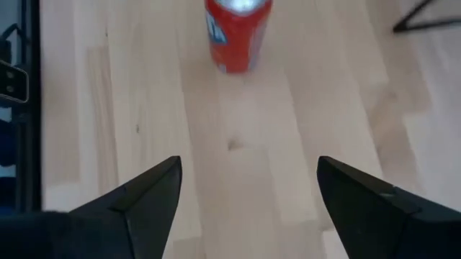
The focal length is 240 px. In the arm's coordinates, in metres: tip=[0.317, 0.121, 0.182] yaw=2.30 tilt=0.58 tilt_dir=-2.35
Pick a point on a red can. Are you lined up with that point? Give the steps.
Red can: at (235, 16)
Where the gripper would land: (244, 176)
Gap right in the image ≈ -0.009 m
Gap up in the image ≈ 0.131 m
Image right, in the arm's axes = (cos(yaw), sin(yaw)) = (cos(2.30), sin(2.30)) = (-0.666, 0.746)
Image up, in the arm's axes = (-sin(yaw), cos(yaw)) = (-0.746, -0.666)
Move = gap right × image right + gap up × image up = -0.009 × (-0.666, 0.746) + 0.131 × (-0.746, -0.666) = (-0.092, -0.094) m
Goal = tip + move = (0.317, 0.121) + (-0.092, -0.094) = (0.225, 0.027) m
Length of the move = √((-0.092)² + (-0.094)²) = 0.132 m
Lined up (within 0.02 m)? 0.132 ≥ 0.02, so no
